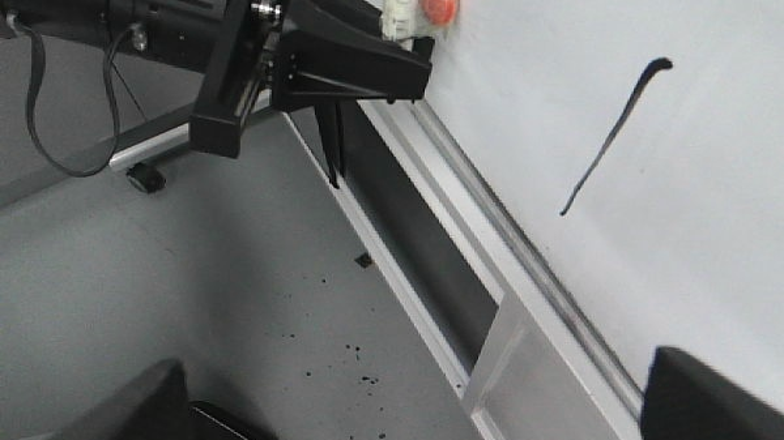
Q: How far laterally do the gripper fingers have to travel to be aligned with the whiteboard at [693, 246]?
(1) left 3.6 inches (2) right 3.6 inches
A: 2
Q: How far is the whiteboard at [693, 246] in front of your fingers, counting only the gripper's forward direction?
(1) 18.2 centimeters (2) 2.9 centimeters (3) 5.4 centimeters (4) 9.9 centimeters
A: 4
